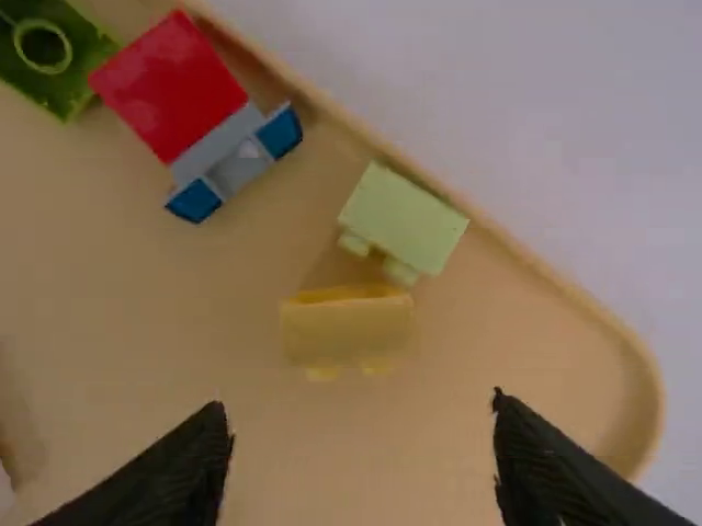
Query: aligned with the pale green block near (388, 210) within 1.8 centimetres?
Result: No
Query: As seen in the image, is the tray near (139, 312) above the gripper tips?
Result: Yes.
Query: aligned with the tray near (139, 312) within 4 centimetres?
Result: No
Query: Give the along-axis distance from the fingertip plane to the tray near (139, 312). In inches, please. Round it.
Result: Approx. 2 inches.
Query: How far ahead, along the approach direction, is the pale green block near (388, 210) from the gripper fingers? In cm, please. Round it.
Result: The pale green block near (388, 210): 4 centimetres.
